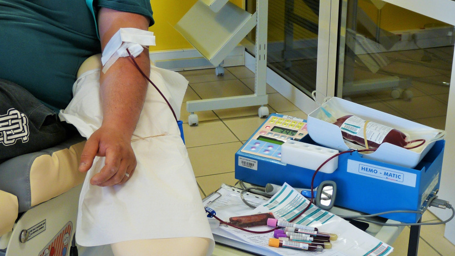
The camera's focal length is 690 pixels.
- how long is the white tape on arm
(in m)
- 0.11m
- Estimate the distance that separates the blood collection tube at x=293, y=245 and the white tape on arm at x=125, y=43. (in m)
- 0.48m
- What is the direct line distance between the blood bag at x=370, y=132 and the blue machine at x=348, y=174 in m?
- 0.09m
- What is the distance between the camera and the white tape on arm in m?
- 1.28m
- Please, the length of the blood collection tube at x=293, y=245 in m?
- 0.09m
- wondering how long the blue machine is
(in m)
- 0.35m
